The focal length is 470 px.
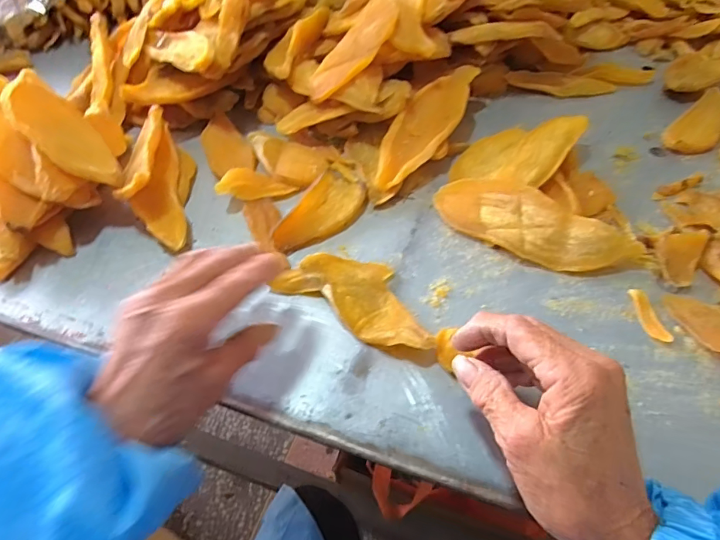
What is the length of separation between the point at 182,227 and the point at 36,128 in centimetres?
13.6

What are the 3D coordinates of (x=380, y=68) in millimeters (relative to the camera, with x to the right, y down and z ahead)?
(20, -195, 455)

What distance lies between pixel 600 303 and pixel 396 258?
0.15 m

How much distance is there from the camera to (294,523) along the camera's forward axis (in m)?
0.51

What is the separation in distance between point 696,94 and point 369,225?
397mm

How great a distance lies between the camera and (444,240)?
15.38 inches

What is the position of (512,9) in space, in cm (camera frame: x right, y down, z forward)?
(15.6, -26.7, 48.1)

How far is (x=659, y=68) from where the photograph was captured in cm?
54.7

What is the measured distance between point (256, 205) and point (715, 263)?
0.37 meters

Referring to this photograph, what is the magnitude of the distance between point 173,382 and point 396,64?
37.0 cm

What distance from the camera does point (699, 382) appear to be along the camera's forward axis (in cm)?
30.9

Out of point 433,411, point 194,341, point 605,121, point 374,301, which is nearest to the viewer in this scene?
point 194,341

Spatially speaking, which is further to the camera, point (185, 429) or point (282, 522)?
point (282, 522)

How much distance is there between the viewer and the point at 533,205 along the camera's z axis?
38.1cm

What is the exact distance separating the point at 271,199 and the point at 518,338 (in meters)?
0.27

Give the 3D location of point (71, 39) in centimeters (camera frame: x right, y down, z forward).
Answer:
(-39.2, -31.2, 63.7)

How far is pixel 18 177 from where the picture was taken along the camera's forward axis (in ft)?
1.22

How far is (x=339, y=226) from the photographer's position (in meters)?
0.40

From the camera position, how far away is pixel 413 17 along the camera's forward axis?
0.45m

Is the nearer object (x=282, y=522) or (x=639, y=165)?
(x=639, y=165)

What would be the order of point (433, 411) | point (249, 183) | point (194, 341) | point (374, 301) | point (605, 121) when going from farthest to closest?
1. point (605, 121)
2. point (249, 183)
3. point (374, 301)
4. point (433, 411)
5. point (194, 341)

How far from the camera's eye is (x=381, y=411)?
0.30m

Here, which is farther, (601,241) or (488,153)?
(488,153)
